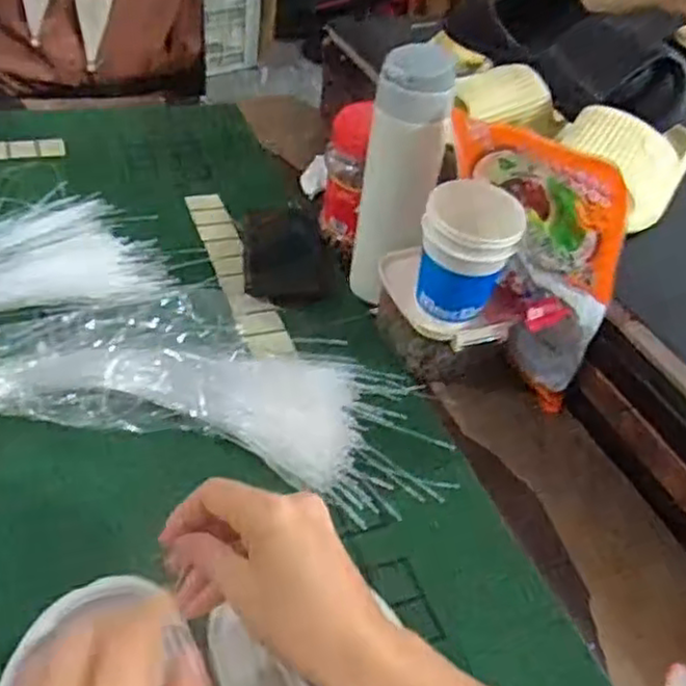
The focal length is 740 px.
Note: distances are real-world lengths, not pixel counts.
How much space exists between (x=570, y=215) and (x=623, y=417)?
163 mm

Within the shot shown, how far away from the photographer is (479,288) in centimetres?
56.9

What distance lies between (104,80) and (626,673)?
978 millimetres

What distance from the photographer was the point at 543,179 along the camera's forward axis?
21.59 inches

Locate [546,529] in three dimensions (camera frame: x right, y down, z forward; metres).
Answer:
(0.145, 0.133, 0.524)

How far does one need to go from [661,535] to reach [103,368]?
0.425 m

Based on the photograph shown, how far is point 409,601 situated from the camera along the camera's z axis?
463 mm

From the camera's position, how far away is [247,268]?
72.3 centimetres

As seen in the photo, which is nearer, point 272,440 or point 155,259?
point 272,440

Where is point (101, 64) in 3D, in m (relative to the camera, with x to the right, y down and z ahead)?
(-0.339, -0.390, 1.034)

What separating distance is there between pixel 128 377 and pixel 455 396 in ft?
0.885

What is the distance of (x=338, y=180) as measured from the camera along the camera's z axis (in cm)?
72.4

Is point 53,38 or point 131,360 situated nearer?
point 131,360

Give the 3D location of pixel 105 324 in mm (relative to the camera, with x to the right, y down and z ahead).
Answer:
(-174, -13, 539)

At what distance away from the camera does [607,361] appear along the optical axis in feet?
1.902

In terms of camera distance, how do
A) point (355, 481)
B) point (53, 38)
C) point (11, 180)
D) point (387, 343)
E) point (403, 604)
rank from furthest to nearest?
point (53, 38) → point (11, 180) → point (387, 343) → point (355, 481) → point (403, 604)

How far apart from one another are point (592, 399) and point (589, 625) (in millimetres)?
194

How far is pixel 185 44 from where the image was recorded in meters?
1.160

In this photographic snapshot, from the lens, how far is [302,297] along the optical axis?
0.700 meters

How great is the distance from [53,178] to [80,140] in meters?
0.150

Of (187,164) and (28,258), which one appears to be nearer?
(28,258)

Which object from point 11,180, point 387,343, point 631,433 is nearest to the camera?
point 631,433

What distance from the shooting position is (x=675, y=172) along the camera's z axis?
692 millimetres
